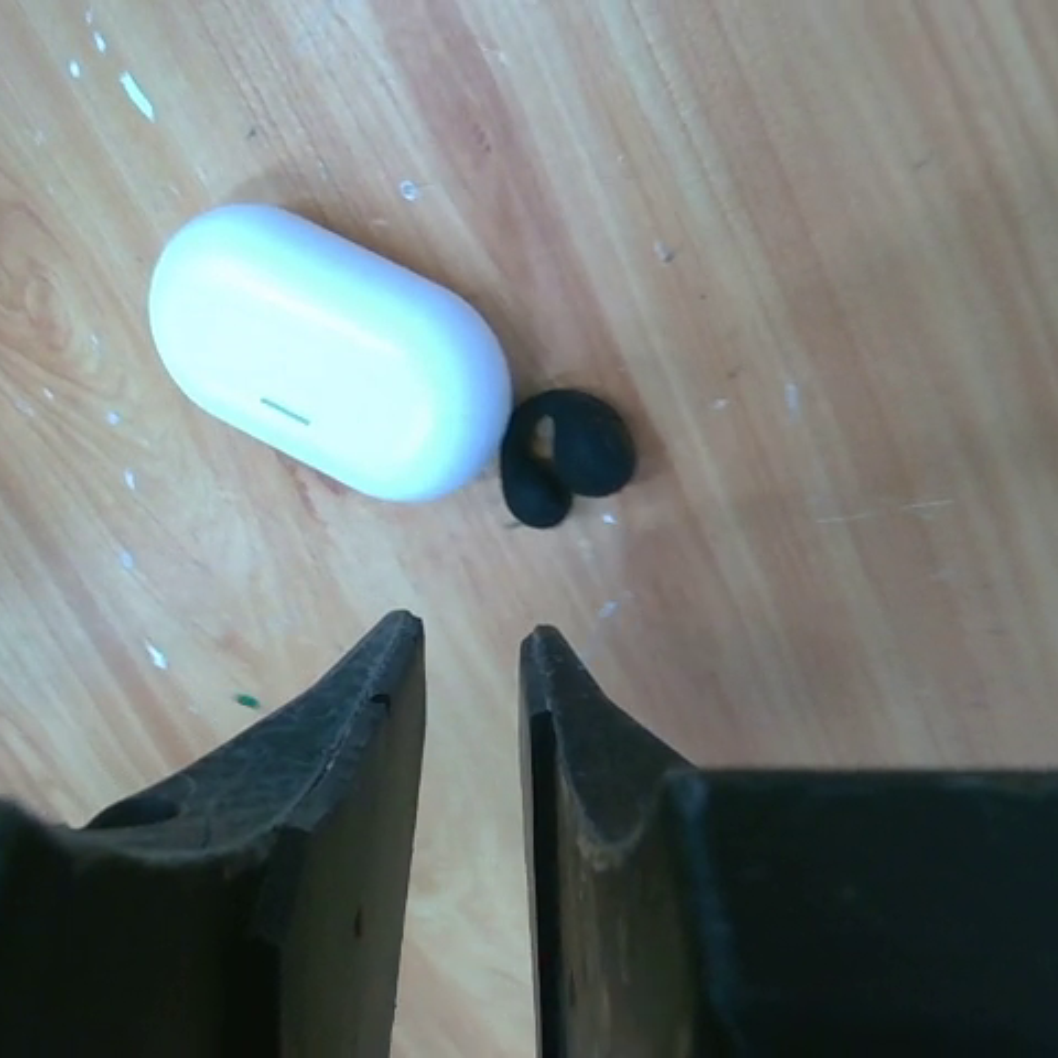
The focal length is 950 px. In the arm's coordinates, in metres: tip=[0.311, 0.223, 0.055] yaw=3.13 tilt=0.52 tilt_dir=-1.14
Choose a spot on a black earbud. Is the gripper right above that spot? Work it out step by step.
Black earbud: pixel (565, 452)
Going straight down, the gripper lands at: (528, 534)
Error right in the picture ~ 0.010 m
Error up in the picture ~ 0.022 m
Picture right, in the arm's axes = (cos(yaw), sin(yaw)) = (cos(3.13), sin(3.13)) = (-1.000, 0.012)
Picture up, in the arm's axes = (-sin(yaw), cos(yaw)) = (-0.012, -1.000)
Move = error right * picture right + error up * picture up = 0.010 * (-1.000, 0.012) + 0.022 * (-0.012, -1.000) = (-0.010, -0.022) m
Goal = tip + move = (0.311, 0.223) + (-0.010, -0.022) = (0.301, 0.201) m
Length of the move = sqrt((-0.010)**2 + (-0.022)**2) = 0.024 m
Lined up (within 0.02 m)? 0.024 >= 0.02, so no
